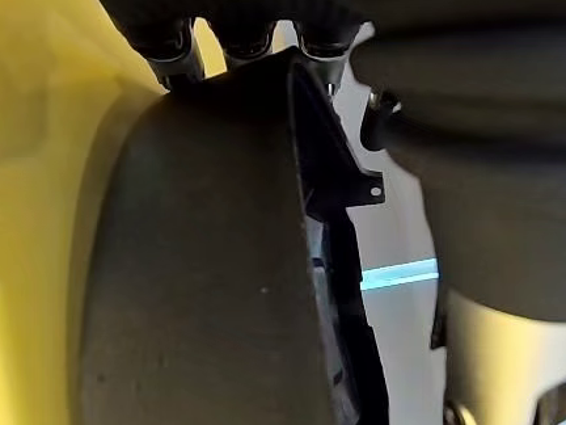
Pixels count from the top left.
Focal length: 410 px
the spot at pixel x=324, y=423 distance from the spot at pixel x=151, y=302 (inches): 2.0
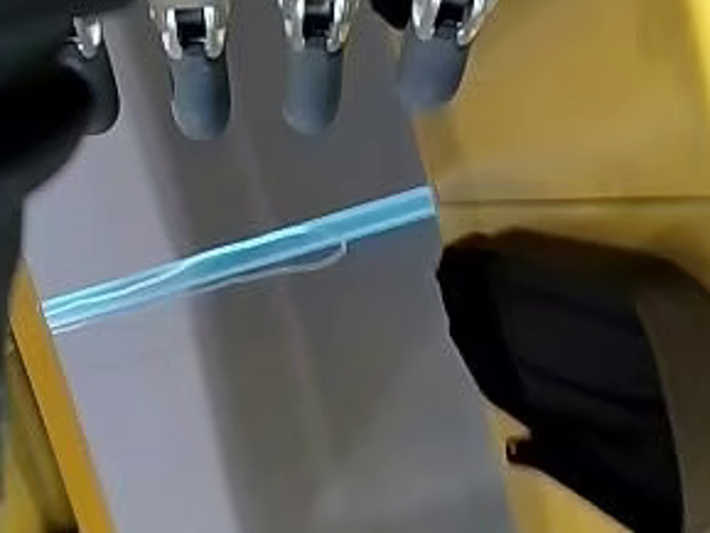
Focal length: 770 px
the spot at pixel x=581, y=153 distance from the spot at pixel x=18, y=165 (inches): 16.2
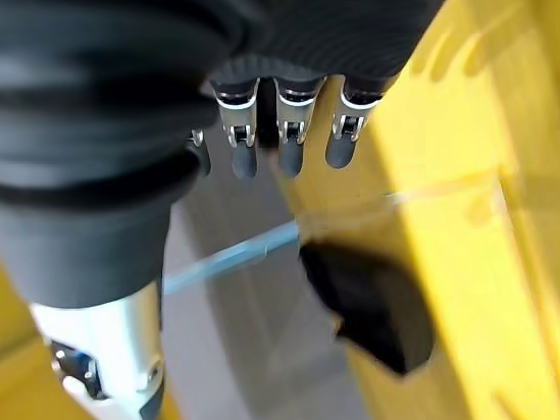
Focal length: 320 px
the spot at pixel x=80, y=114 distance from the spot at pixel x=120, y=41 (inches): 0.5
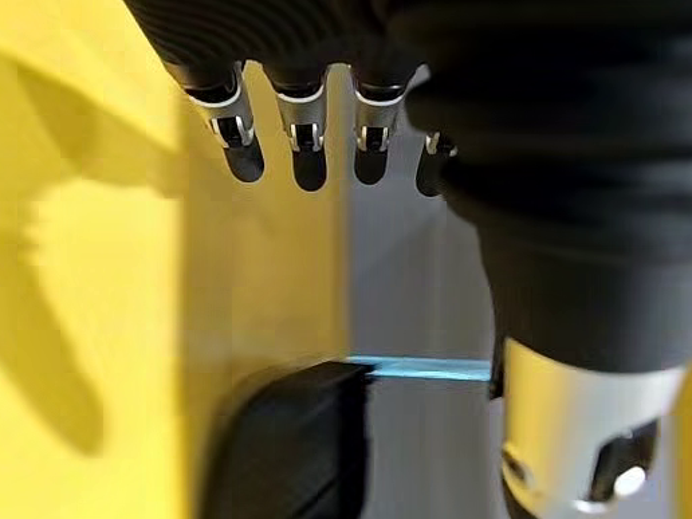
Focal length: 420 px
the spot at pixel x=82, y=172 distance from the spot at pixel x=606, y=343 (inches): 6.8
